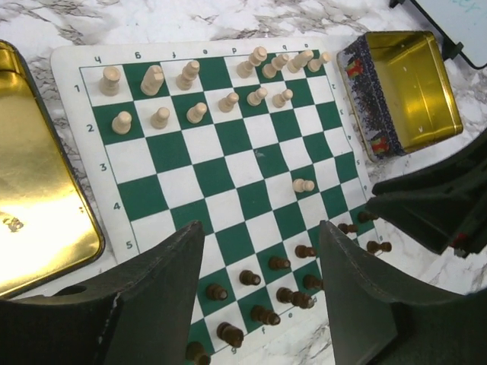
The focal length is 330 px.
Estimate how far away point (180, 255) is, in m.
0.11
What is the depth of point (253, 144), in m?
0.38
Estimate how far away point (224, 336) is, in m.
0.31
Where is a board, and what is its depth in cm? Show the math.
Location: (209, 171)
Edge pixels: (186, 42), (280, 335)
Size in the image = √((280 − 186)² + (335 − 42)²) = 308 px
Physical size ≈ 33.5 cm
Depth = focal length × physical size ÷ size in the image = 330 × 33.5 ÷ 308 = 35.9 cm
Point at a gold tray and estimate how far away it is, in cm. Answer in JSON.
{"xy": [25, 232], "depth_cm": 25.8}
